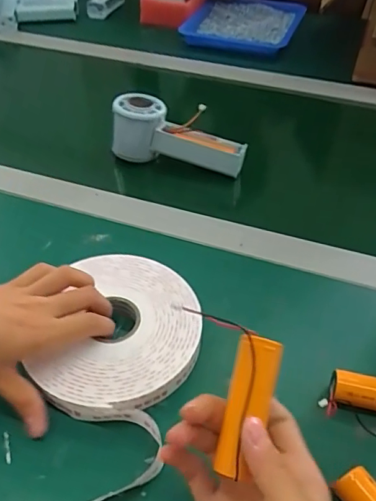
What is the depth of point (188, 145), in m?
0.505
